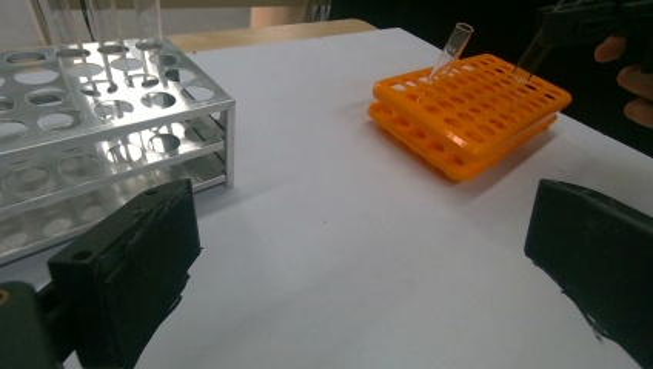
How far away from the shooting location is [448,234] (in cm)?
26.2

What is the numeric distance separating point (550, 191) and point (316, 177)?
0.207m

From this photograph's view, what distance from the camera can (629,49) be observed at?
264mm

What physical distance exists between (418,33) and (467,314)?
128.4cm

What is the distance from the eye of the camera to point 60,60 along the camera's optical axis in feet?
0.660

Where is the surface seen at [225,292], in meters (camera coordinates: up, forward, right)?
(-0.063, 0.194, -0.058)

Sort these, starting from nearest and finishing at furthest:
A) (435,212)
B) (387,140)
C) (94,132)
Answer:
(94,132)
(435,212)
(387,140)

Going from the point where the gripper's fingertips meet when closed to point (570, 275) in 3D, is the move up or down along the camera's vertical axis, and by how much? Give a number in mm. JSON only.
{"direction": "down", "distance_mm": 20}

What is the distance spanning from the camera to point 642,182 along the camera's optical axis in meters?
0.378

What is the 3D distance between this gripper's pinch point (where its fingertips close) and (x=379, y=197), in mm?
170

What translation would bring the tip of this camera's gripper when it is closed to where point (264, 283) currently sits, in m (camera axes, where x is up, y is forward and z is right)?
(-0.058, 0.091, -0.047)

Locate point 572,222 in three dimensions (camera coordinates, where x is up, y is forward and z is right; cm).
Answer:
(-0.9, 7.9, 5.8)

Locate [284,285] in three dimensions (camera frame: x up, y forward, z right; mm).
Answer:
(-62, 204, -26)

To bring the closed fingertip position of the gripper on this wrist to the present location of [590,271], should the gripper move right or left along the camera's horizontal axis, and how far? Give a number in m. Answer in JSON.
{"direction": "right", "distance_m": 0.050}

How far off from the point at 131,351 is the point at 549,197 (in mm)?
101

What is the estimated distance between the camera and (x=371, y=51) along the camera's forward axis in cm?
51.0

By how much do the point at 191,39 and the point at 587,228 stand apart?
515mm

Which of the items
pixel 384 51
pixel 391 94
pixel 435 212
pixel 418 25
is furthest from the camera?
pixel 418 25

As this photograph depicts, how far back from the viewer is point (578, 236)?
77 mm

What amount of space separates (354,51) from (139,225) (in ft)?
1.582

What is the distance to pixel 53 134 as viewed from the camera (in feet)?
0.515

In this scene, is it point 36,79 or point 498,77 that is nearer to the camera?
point 36,79

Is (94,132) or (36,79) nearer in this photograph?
(94,132)

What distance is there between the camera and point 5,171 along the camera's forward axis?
165 mm

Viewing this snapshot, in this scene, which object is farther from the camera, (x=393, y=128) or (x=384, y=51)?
(x=384, y=51)

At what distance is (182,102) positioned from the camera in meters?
0.194

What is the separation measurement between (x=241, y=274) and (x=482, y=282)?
16.6 cm
